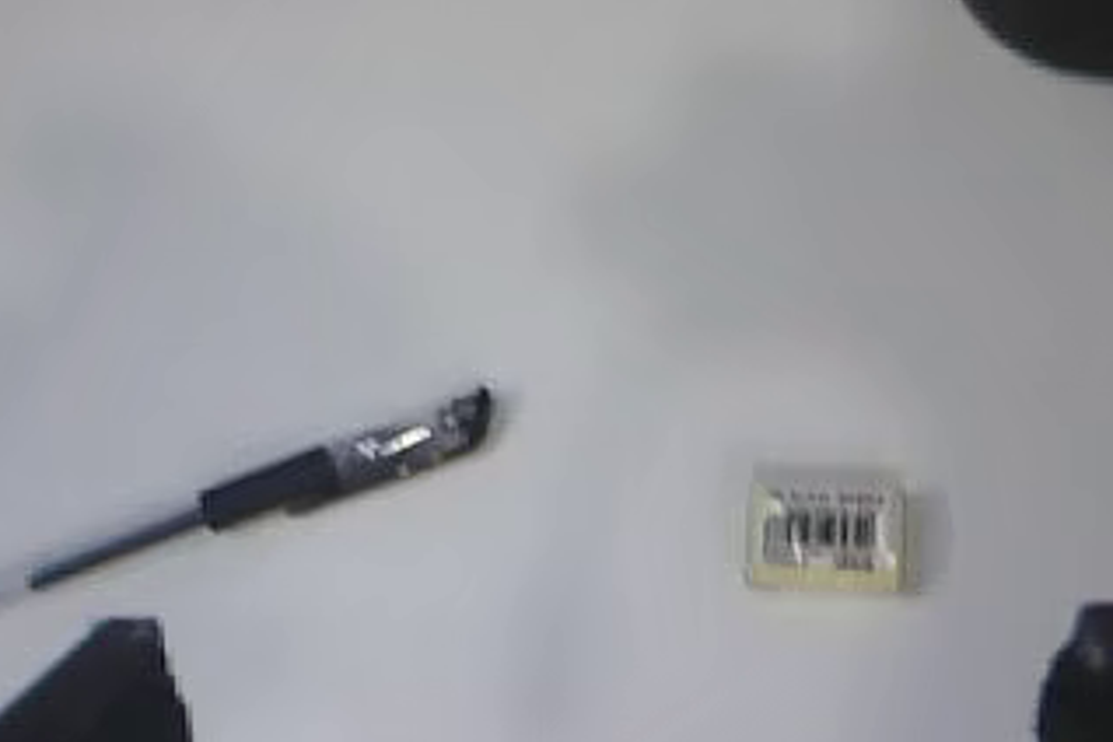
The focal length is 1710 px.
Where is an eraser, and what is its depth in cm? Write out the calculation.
Pixel: (824, 530)
Edge pixels: (747, 526), (915, 535)
Size in the image = sqrt((915 - 747)**2 + (535 - 526)**2) = 168 px
Real size ~ 3.4 cm
Distance from the camera = focal length * real size / size in the image = 1710 * 3.4 / 168 = 34.6 cm
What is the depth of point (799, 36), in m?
0.400
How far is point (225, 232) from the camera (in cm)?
41.5
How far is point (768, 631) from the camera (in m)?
0.359
